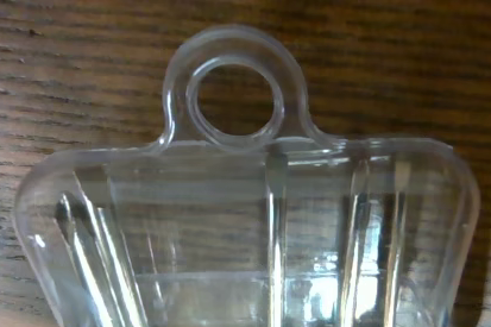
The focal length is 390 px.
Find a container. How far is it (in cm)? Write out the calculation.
Position in the image: (246, 257)
Endpoints: (16, 226), (473, 226)
Size in pixels = 473 - 16 = 457 px
True size ≈ 9.7 cm
Distance from the camera = focal length × true size / size in pixels = 390 × 9.7 / 457 = 8.3 cm
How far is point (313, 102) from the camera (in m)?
0.07
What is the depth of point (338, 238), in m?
0.08
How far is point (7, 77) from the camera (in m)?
0.07
